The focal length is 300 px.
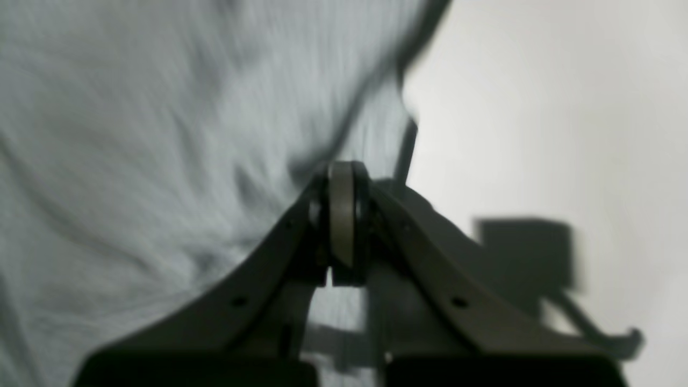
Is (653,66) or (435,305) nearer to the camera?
(435,305)

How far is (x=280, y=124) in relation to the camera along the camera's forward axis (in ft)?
0.532

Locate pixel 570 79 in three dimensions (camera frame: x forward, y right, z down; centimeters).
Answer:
(13.6, 10.5, -5.3)

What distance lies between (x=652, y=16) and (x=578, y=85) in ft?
0.140

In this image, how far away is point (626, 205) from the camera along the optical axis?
130mm

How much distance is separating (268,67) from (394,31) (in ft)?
0.232

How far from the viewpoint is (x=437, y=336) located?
0.057m

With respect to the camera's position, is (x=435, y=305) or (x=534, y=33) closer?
(x=435, y=305)

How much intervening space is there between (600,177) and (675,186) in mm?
29

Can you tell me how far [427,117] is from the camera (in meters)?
0.149

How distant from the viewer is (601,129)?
0.133 m

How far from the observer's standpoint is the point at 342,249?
0.094 metres

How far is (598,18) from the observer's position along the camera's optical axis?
13.3 cm

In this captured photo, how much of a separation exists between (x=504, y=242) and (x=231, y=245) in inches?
5.69

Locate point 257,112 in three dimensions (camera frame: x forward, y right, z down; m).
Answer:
(0.165, -0.049, -0.046)

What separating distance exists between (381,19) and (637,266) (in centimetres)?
16.6

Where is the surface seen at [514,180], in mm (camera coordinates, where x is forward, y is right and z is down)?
(141, 81, -7)

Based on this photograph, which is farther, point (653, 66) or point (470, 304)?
point (653, 66)

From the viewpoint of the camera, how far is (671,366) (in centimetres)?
12.4

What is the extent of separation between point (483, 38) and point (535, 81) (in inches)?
1.27

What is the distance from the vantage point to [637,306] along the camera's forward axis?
12.7 centimetres
